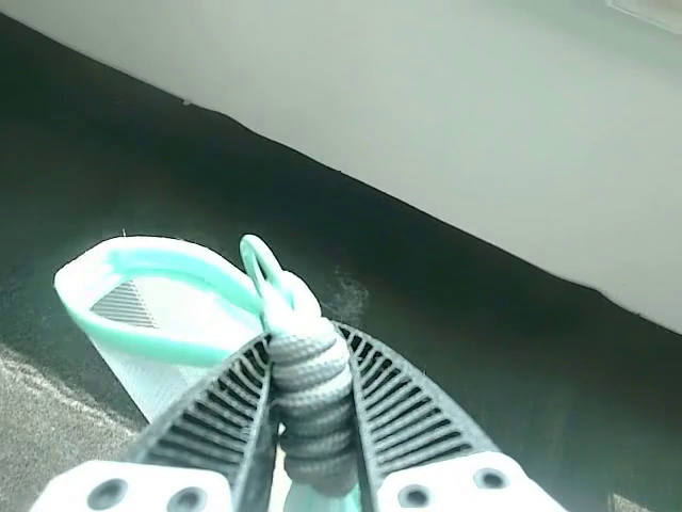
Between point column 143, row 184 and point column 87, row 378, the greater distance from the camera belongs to point column 143, row 184.
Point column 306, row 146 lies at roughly 456 mm from the camera.
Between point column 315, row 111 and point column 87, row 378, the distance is 274 mm.
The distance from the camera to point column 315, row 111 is 420 mm.
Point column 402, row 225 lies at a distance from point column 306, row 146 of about 118 mm.
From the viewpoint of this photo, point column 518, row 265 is 461 mm away.
